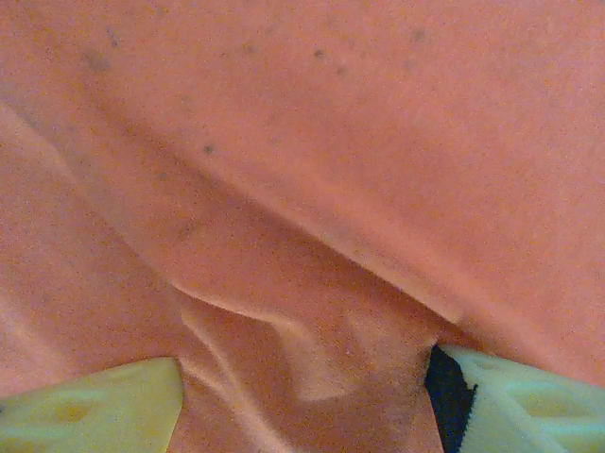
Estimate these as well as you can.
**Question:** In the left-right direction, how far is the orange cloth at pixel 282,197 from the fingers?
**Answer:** 5 millimetres to the left.

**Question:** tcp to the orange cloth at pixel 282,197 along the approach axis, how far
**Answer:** 12 millimetres.

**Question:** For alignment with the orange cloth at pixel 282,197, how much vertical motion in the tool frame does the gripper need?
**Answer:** 40 millimetres up.

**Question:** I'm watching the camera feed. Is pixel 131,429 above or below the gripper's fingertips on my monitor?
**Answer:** Below.

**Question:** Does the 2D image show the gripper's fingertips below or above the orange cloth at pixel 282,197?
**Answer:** Below.

